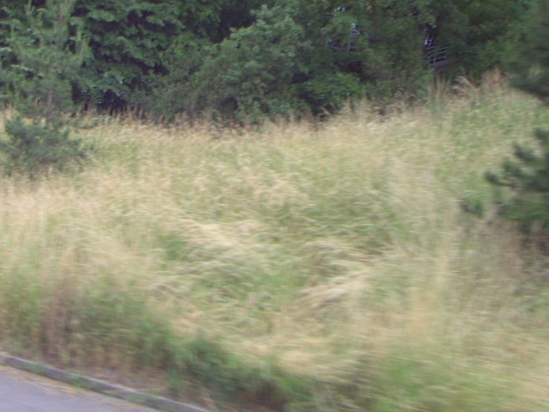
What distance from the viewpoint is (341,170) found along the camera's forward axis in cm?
1153

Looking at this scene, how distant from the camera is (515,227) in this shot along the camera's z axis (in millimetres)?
8290

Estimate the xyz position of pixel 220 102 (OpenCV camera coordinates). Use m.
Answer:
(-1.77, -3.20, 22.39)

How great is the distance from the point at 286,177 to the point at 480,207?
12.3ft

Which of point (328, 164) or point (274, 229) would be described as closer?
point (274, 229)

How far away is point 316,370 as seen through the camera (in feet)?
18.2

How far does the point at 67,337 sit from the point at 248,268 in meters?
2.64

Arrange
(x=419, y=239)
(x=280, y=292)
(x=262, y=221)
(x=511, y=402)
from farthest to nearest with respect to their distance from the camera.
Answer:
(x=262, y=221), (x=419, y=239), (x=280, y=292), (x=511, y=402)

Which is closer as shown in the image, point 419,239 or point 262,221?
point 419,239

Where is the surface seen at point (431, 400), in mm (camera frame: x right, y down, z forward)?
(1105, 1372, 5350)

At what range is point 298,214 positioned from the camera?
10525 mm

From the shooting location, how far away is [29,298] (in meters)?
6.88

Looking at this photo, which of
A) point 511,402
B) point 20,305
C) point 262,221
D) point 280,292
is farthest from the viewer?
point 262,221

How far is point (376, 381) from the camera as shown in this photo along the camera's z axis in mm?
5458

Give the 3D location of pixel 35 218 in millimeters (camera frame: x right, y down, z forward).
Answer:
(-3155, 150, 8718)

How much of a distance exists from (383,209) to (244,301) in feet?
9.20

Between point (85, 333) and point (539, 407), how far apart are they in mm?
3849

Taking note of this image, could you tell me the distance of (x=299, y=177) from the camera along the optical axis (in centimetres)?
1123

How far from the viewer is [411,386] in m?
5.42

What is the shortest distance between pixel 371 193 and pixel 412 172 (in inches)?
60.1

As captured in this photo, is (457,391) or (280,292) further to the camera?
(280,292)

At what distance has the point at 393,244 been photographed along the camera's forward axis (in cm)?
1000

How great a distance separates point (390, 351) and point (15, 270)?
3870mm
